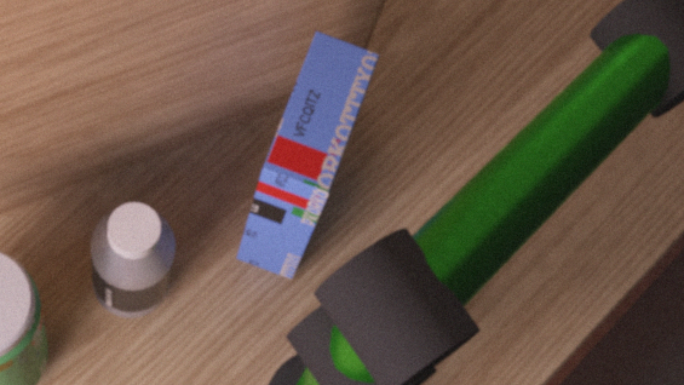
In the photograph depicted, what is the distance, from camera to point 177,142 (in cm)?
96.2

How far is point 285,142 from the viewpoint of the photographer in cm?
80.2

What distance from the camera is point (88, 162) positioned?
36.31 inches

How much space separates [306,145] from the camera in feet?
2.635

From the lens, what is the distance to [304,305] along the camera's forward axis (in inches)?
37.59

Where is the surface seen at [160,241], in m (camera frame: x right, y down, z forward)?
(-0.106, 0.029, 0.854)

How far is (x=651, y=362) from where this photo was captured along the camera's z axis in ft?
3.559

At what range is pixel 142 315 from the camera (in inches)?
36.77

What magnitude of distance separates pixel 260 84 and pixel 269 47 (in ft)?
0.185

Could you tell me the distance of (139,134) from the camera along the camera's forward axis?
3.009 feet

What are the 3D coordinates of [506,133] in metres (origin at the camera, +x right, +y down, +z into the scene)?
(0.114, -0.041, 1.016)

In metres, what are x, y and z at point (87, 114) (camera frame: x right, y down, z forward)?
(-0.147, -0.045, 0.846)

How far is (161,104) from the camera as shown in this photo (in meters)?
0.885
